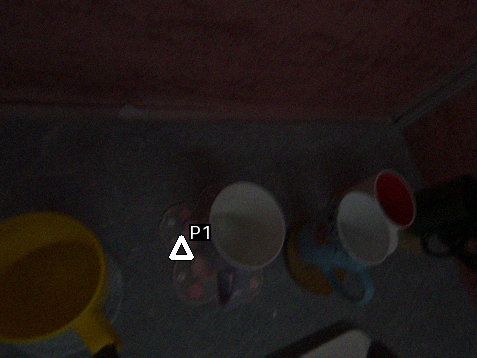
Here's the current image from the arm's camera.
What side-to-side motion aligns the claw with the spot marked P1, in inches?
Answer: Left: 3 in.
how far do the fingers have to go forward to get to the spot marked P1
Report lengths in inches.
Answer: 8 in.
